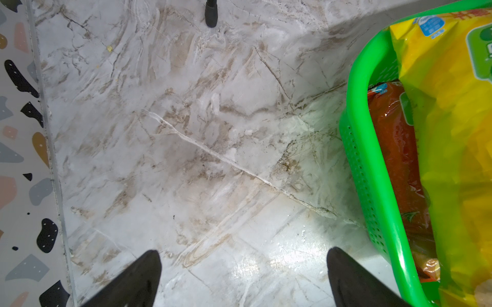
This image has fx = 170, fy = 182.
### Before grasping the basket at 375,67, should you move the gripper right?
Yes.

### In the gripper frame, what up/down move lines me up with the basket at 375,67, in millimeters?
87 mm up.

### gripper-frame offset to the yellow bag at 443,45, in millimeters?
140 mm to the right, then 101 mm up, then 80 mm forward.

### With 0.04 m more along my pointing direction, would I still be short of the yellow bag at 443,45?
Yes.

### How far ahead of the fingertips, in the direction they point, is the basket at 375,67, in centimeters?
About 10.6 cm.

